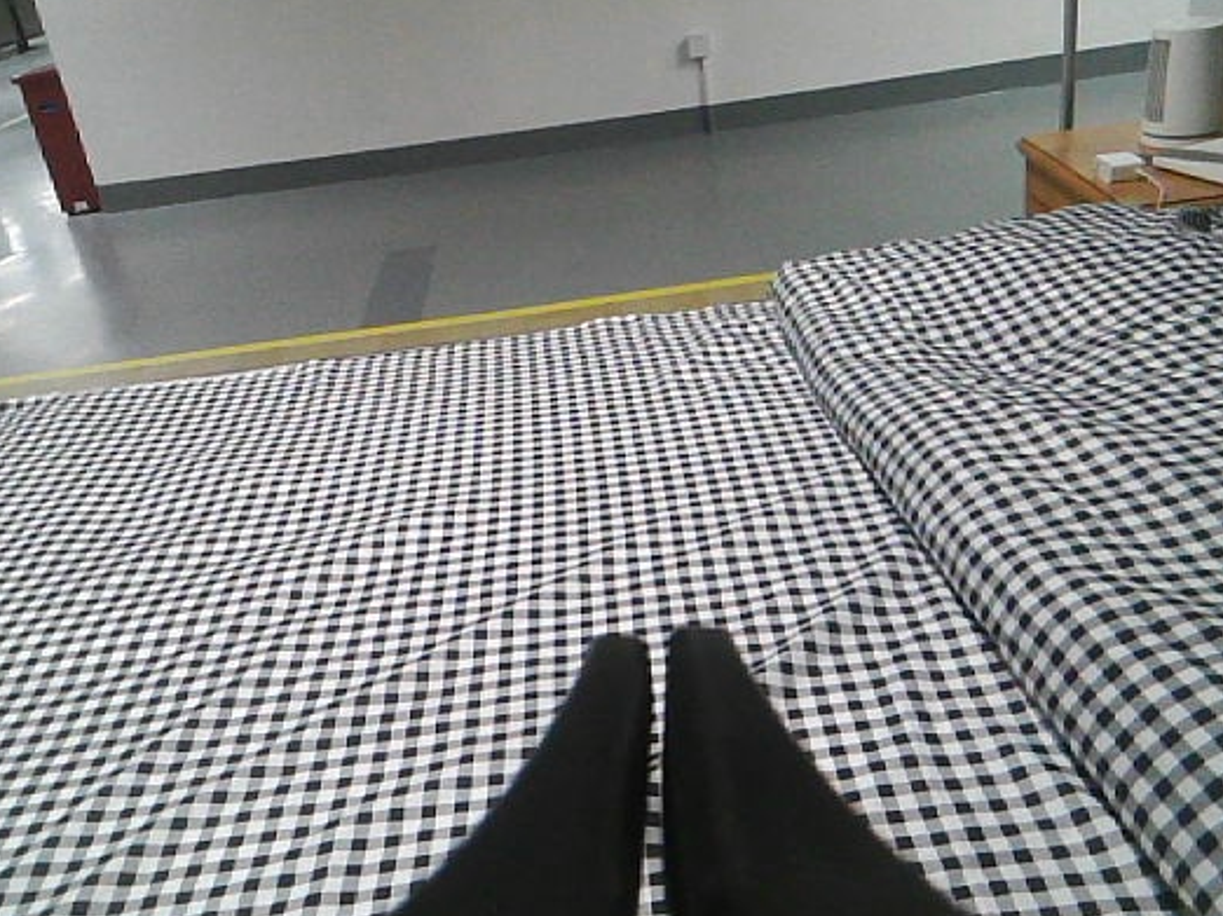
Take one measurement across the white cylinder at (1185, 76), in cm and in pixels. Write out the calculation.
True size ≈ 18.0 cm
Edge pixels: (1183, 137), (1187, 20)
Size in pixels = √((1187 − 1183)² + (137 − 20)²) = 117 px
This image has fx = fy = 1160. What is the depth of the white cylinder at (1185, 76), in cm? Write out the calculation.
Depth = focal length × true size ÷ size in pixels = 1160 × 18.0 ÷ 117 = 178.5 cm
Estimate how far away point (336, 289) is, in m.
3.51
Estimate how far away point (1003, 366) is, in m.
1.12
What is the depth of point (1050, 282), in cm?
122.8
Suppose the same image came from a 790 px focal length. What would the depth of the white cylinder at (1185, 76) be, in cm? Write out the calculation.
Depth = focal length × true size ÷ size in pixels = 790 × 18.0 ÷ 117 = 121.5 cm
